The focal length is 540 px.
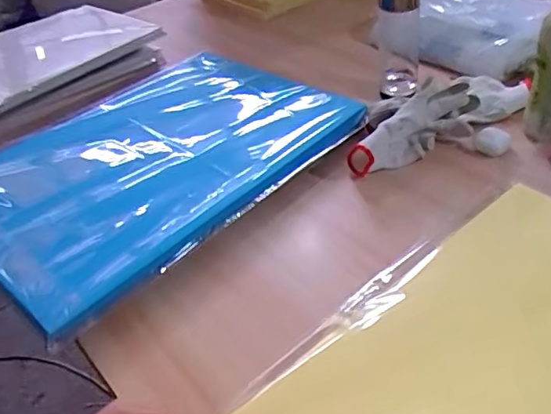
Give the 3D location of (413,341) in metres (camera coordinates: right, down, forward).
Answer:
(0.133, 0.129, 0.509)

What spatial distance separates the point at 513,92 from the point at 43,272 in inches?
28.62

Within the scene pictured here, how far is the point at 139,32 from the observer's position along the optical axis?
3.498ft

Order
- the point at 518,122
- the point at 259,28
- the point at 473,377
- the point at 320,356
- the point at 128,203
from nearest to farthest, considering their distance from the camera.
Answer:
the point at 473,377
the point at 320,356
the point at 128,203
the point at 518,122
the point at 259,28

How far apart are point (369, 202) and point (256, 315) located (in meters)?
0.223

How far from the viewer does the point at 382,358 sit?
1.645 ft

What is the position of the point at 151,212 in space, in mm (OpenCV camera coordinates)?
(-157, 7, 699)

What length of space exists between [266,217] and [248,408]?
282mm

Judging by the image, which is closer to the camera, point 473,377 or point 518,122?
point 473,377

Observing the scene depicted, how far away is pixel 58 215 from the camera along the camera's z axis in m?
0.696

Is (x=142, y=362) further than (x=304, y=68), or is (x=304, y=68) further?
(x=304, y=68)

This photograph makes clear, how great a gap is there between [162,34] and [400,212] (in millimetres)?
700

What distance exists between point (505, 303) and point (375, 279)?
0.463ft

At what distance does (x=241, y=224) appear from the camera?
69.6 cm

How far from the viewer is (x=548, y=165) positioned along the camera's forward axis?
0.696m

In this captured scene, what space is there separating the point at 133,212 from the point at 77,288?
117 mm

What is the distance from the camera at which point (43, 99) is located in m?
1.017

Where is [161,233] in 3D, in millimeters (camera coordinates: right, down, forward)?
(-138, 32, 665)

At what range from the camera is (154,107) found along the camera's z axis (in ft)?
3.106

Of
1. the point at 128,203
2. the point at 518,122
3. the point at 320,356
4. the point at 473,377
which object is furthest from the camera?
the point at 518,122

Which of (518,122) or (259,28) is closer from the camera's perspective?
(518,122)

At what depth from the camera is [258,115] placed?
877 millimetres

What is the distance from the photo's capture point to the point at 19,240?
705 millimetres
